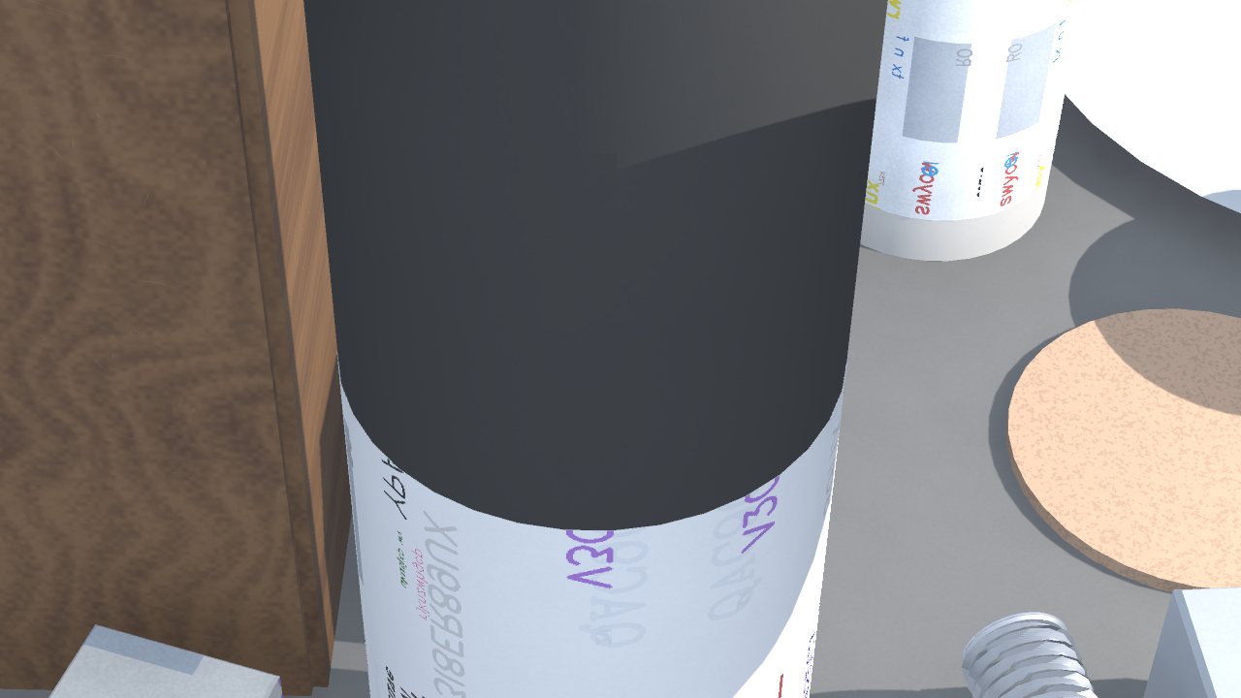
Question: Of the two, the spot at <168, 328> and the spot at <801, 499>, which one is farther back? Format: JSON
Answer: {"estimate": "spot at <168, 328>"}

Question: Relative to the camera, is the spot at <337, 398> farther off than the spot at <427, 532>? Format: JSON
Answer: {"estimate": true}

Question: please estimate depth for the spot at <987, 255>
(in millimetres) Format: JSON
Answer: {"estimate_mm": 657}

Question: So how far away from us is the spot at <1042, 592> in this picture (millimetres)? Format: JSON
Answer: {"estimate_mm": 568}

Question: How much distance separates the camera from the spot at <461, 208> (millimetres)? Format: JSON
Answer: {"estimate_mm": 332}

